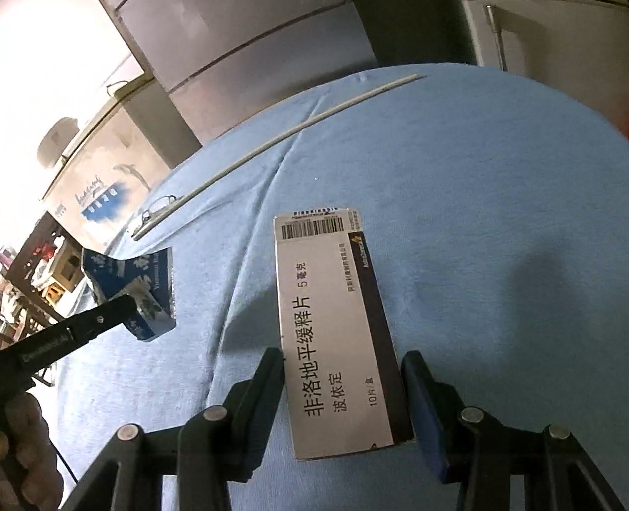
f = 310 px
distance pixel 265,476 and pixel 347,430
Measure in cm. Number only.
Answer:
10.0
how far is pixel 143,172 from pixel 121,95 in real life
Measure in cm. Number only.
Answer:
33.1
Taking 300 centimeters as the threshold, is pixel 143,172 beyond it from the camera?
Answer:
no
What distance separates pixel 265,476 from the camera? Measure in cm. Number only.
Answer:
14.5
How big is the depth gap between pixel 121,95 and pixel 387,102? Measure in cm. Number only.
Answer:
41.3
